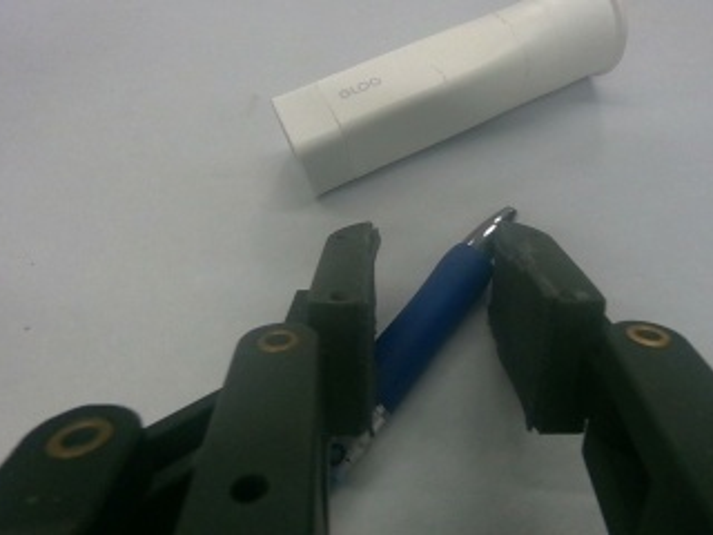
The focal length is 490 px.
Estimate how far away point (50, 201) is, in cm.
12.7
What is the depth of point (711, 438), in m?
0.05
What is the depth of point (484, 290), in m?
0.10
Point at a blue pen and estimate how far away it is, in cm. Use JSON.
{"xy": [420, 331], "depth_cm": 9.6}
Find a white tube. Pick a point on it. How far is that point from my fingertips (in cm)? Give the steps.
Where the fingertips would meet: at (438, 295), depth ≈ 11.2 cm
White tube: at (375, 112), depth ≈ 11.1 cm
Forward = object depth - fingertip depth = 11.1 - 11.2 = -0.1 cm
Right of the fingertips ≈ -1.5 cm
Down from the fingertips ≈ -4.2 cm
Distance = sqrt(forward^2 + right^2 + down^2) = sqrt((-0.1)^2 + (-1.5)^2 + (-4.2)^2) = 4.5 cm
